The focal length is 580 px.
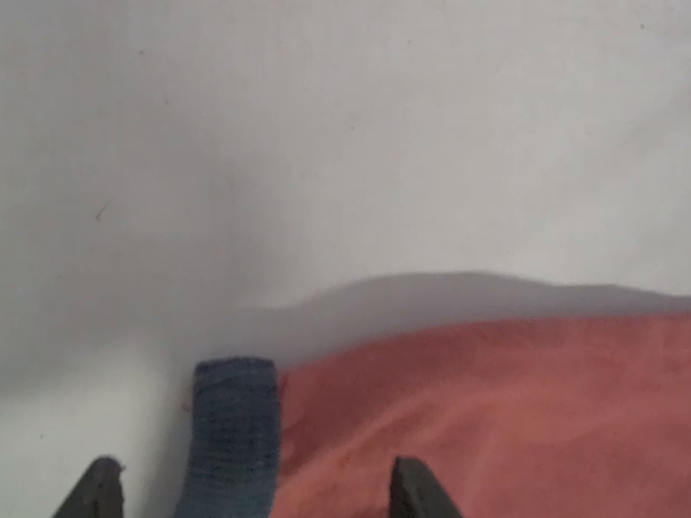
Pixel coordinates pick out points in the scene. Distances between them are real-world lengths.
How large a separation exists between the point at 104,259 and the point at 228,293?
26 millimetres

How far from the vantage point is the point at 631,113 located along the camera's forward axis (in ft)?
0.515

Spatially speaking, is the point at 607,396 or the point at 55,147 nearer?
the point at 55,147

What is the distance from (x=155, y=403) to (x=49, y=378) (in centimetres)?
2.2

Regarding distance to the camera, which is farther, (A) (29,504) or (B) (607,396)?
(B) (607,396)

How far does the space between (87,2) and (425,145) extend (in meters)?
0.079

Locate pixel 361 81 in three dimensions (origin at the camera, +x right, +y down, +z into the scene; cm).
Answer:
(0.3, -3.8, 12.9)

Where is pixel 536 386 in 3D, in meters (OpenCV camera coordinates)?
(0.043, 0.026, 0.149)

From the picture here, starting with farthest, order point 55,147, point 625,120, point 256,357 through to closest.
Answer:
point 625,120 > point 256,357 > point 55,147

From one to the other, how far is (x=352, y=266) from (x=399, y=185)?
0.067 ft

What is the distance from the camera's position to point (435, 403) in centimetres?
13.9

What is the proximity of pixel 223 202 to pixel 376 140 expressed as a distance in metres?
0.037

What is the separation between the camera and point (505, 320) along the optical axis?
0.146 metres

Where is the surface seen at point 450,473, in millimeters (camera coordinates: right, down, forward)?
(22, 43, 144)

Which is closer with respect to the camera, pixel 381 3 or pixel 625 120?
pixel 381 3

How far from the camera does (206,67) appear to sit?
0.116m

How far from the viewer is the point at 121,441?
12.0cm

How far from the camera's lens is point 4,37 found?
0.101m

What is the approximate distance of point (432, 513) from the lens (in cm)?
8.8

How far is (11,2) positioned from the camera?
0.101 meters

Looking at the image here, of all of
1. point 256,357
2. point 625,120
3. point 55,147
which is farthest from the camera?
point 625,120

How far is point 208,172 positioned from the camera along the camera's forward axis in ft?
0.391

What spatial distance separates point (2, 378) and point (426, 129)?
0.334ft
